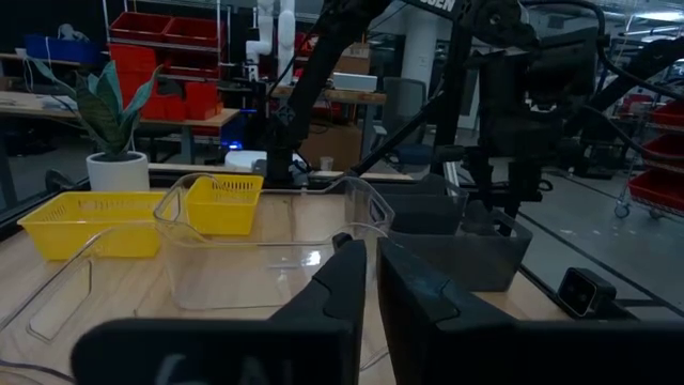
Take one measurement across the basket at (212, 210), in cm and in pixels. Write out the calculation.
Physical size: about 10.3 cm
Opposite edges: (187, 204), (255, 204)
Size in pixels = 255 - 187 = 68 px
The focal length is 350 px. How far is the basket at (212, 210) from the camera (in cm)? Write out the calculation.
Depth = focal length * physical size / size in pixels = 350 * 10.3 / 68 = 53.0 cm
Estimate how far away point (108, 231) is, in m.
0.450
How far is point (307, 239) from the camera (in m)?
0.576
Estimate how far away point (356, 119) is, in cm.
285.4
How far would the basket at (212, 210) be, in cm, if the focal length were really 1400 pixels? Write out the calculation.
Depth = focal length * physical size / size in pixels = 1400 * 10.3 / 68 = 212.1 cm
